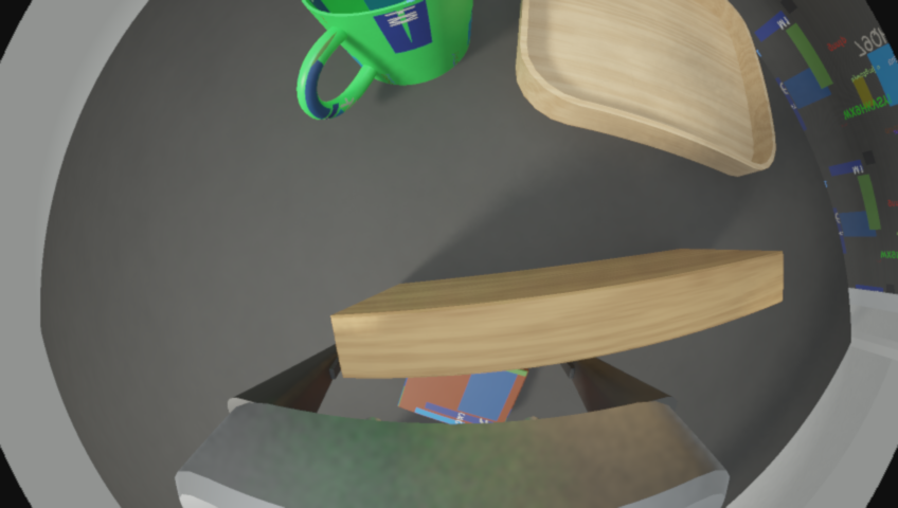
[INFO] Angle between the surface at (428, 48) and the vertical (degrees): 5 deg
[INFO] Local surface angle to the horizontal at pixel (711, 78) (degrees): 0 deg
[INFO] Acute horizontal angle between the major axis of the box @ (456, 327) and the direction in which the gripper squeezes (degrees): 7 deg
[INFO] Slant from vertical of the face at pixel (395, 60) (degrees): 5 deg
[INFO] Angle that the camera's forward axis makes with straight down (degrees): 6 deg
